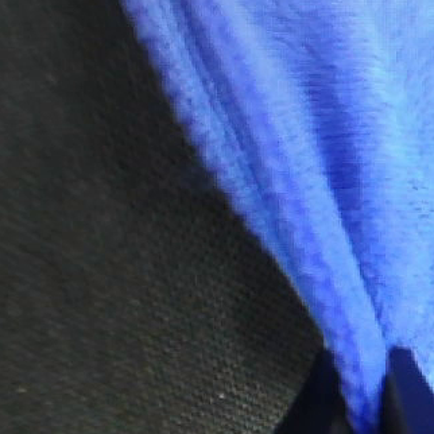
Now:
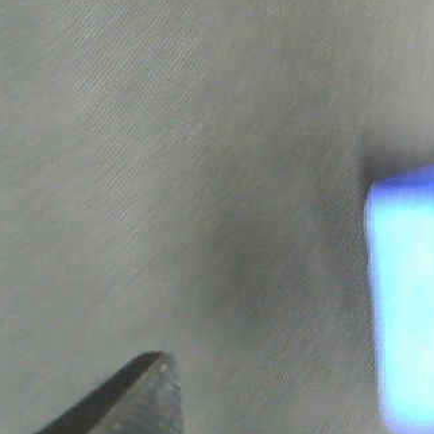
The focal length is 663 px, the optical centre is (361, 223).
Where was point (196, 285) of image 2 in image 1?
out of view
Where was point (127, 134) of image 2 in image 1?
out of view
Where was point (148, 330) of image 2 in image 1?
out of view
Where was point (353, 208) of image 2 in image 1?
out of view
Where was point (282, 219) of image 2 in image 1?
out of view
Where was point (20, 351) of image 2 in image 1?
out of view
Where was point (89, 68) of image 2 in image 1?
out of view
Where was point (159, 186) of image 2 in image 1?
out of view
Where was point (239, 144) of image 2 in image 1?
out of view
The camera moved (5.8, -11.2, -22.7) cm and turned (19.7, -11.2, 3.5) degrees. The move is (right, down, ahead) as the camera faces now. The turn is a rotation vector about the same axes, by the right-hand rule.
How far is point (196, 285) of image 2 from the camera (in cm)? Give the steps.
Same point in image 1: out of view, so can't triangulate
Depth ≈ 35.3 cm
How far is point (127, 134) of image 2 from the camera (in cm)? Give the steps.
Same point in image 1: out of view, so can't triangulate
Depth ≈ 34.8 cm
